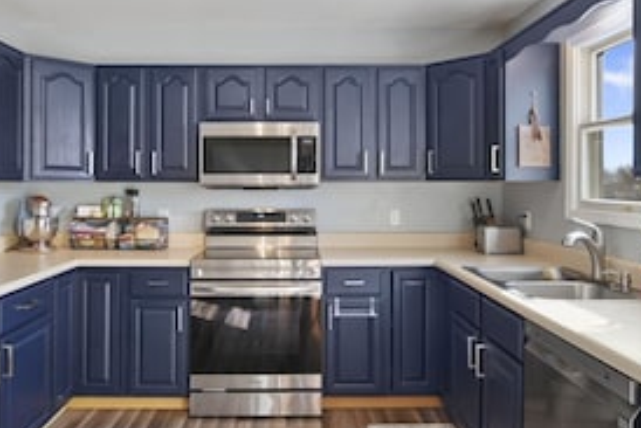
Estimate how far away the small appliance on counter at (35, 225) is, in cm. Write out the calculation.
Edge pixels: (38, 193), (38, 250)
Real span ~ 37.2 cm
Span in the image = 250 - 193 = 57 px
Focal length ~ 570 px
Distance = focal length * real span / span in the image = 570 * 37.2 / 57 = 372.0 cm
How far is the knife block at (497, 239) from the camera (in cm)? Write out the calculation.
Edge pixels: (477, 239), (523, 239)
Real span ~ 28.0 cm
Span in the image = 523 - 477 = 46 px
Distance = focal length * real span / span in the image = 570 * 28.0 / 46 = 347.0 cm
